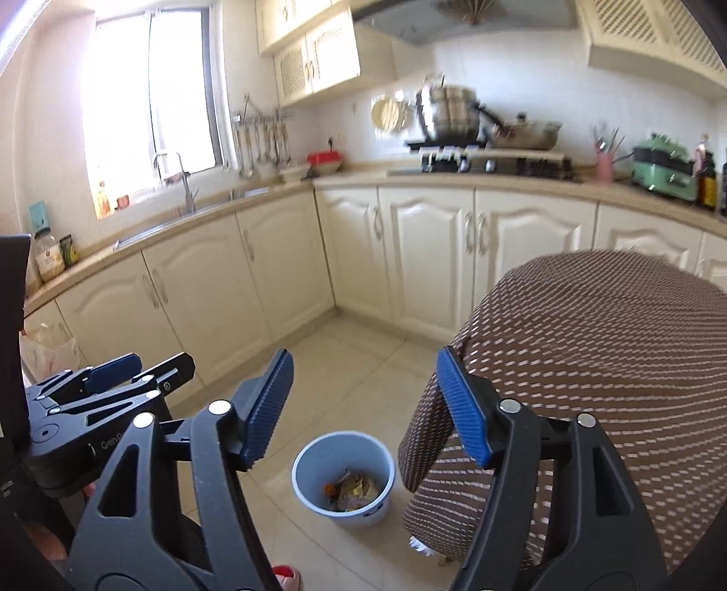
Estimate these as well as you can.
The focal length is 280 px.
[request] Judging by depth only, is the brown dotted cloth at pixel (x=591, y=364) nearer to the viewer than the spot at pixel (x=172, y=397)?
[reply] yes
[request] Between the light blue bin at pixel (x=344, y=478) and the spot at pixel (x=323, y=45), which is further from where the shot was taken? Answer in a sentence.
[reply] Comparing the spot at pixel (x=323, y=45) with the light blue bin at pixel (x=344, y=478), the object at greater depth is the spot at pixel (x=323, y=45).
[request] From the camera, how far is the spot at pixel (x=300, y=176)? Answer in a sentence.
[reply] The camera sees the spot at pixel (x=300, y=176) at a depth of 166 centimeters.
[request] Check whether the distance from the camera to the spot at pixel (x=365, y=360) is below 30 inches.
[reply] no
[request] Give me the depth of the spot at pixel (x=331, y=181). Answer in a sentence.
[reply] The spot at pixel (x=331, y=181) appears at a camera distance of 123 centimeters.
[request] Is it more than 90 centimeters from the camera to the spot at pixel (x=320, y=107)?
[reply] yes
